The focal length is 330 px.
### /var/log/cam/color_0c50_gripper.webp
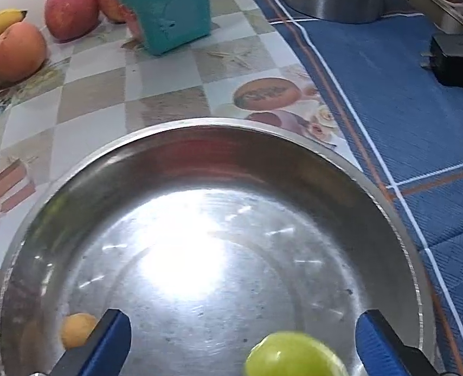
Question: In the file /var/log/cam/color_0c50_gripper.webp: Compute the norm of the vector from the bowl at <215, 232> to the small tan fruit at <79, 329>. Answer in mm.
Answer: Straight line: 97 mm.

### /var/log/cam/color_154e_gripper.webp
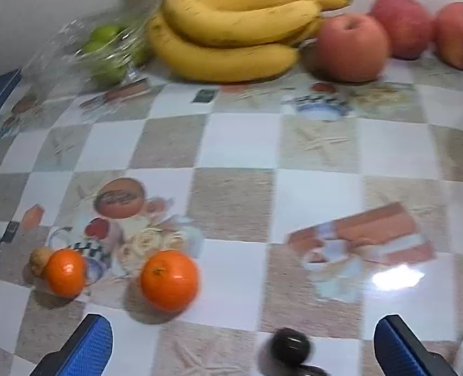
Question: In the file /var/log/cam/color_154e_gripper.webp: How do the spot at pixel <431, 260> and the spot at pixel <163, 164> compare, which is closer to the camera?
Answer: The spot at pixel <431, 260> is nearer.

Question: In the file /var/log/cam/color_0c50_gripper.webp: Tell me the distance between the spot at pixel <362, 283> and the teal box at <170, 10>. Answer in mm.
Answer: Around 269 mm.

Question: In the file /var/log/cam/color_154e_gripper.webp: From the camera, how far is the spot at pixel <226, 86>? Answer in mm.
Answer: Roughly 330 mm from the viewpoint.

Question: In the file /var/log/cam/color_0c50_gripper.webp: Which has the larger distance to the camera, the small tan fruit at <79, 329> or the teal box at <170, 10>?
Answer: The teal box lies farther out.

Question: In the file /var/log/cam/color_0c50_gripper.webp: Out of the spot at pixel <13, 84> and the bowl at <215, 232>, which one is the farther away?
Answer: The spot at pixel <13, 84> is further.

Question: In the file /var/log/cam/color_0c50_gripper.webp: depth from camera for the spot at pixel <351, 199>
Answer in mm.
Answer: It's 173 mm away.

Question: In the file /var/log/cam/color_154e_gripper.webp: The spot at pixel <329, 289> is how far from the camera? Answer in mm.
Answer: 200 mm or so.

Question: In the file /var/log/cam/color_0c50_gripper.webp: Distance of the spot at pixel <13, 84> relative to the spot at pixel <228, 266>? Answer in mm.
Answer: Roughly 337 mm.

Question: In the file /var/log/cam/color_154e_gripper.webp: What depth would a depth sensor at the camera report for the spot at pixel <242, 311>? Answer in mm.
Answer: 204 mm, roughly.

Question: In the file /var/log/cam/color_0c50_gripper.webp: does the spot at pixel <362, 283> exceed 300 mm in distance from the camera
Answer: No.

